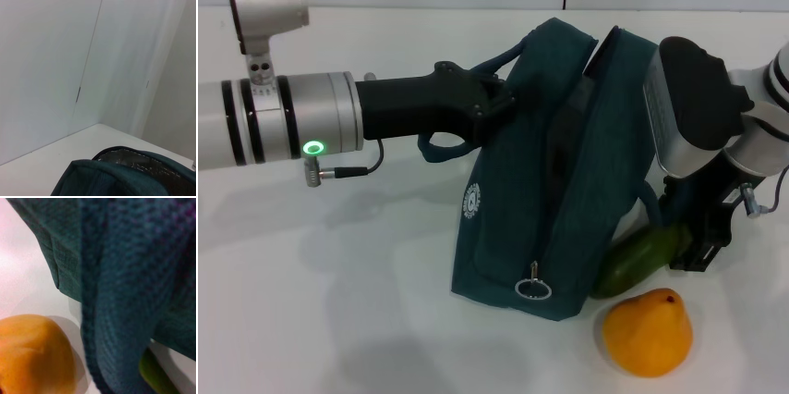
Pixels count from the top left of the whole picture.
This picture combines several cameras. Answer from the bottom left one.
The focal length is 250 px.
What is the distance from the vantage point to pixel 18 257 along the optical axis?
24.6 centimetres

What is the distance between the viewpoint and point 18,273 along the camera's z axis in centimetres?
24.3

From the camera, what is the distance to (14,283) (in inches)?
9.47

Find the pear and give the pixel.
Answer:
(25, 353)

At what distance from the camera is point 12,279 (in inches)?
9.51

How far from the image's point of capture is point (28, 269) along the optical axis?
243mm
